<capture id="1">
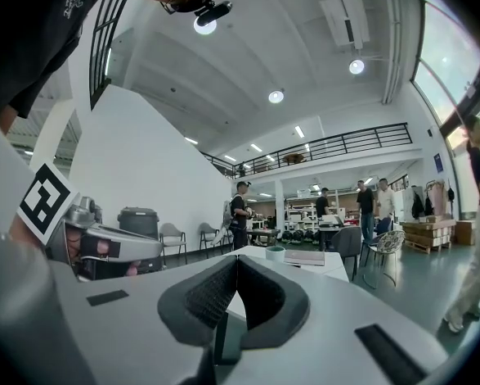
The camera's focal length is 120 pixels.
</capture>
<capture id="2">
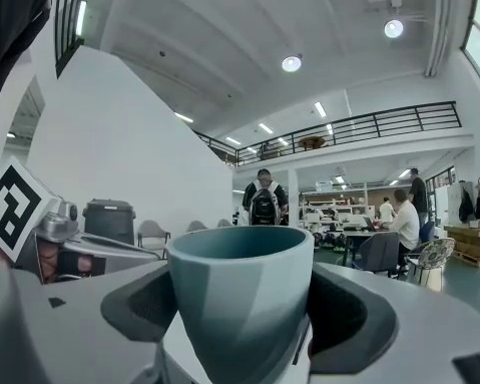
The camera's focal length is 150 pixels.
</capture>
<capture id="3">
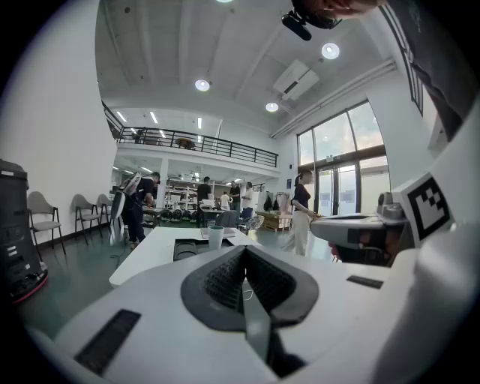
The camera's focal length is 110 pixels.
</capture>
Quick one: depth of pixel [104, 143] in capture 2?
approx. 171 centimeters
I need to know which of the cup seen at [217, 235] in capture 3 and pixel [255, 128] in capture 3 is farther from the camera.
pixel [255, 128] in capture 3
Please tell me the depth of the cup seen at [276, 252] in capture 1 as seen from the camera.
approx. 44 centimeters
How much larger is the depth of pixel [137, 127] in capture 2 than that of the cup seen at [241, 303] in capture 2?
approx. 203 centimeters
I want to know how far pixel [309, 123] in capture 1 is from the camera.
approx. 499 centimeters
